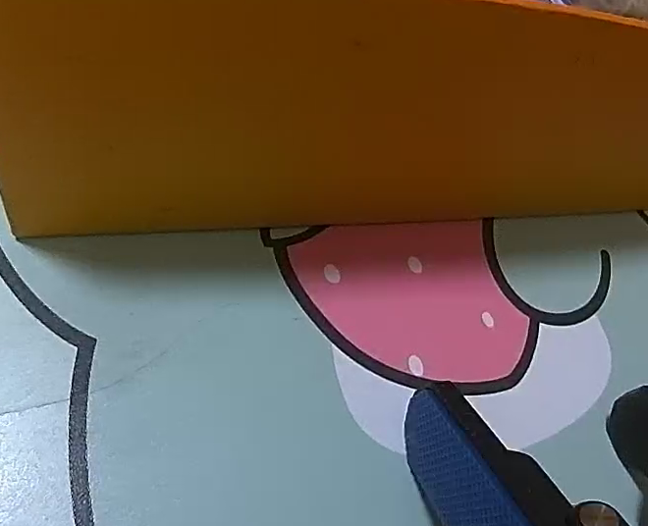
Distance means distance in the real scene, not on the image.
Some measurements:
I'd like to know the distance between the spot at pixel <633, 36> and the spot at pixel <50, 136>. Approximately 125 mm.
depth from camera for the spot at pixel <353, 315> Approximately 133 mm.
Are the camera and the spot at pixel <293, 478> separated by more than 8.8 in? Nope.
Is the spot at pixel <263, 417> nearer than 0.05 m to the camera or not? Nope.
